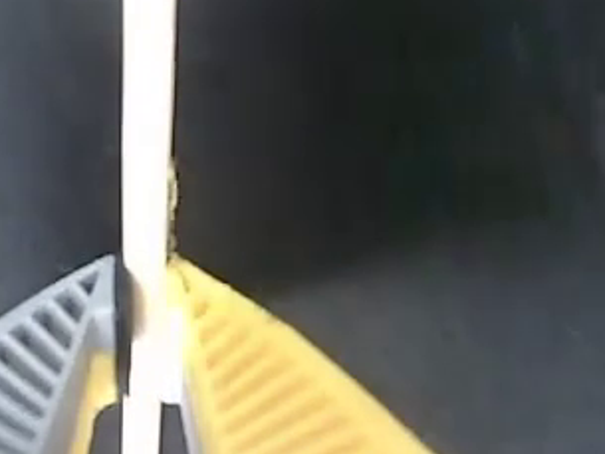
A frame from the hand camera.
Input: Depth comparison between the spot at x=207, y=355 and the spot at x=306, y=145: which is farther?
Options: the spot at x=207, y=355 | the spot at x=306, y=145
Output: the spot at x=306, y=145
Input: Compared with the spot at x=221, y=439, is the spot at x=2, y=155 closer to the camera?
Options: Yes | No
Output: No
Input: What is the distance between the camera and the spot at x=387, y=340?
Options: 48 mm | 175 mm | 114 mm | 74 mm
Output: 175 mm
